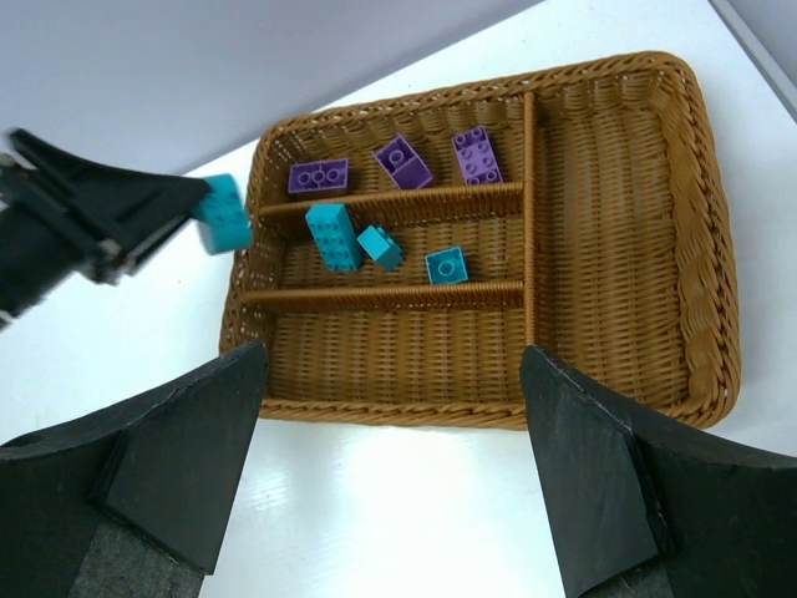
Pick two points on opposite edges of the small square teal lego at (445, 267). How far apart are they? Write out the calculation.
Actual span: about 3.4 cm
Edges: (427, 272), (464, 263)
Span in the image = sqrt((464 - 427)^2 + (272 - 263)^2) = 38 px
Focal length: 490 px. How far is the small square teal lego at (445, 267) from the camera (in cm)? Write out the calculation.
Distance from the camera = focal length * actual span / span in the image = 490 * 3.4 / 38 = 43.8 cm
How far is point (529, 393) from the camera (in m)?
0.138
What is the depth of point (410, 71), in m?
0.534
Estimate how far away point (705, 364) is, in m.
0.325
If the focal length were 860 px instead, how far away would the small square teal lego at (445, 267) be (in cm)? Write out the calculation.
Distance from the camera = focal length * actual span / span in the image = 860 * 3.4 / 38 = 76.9 cm
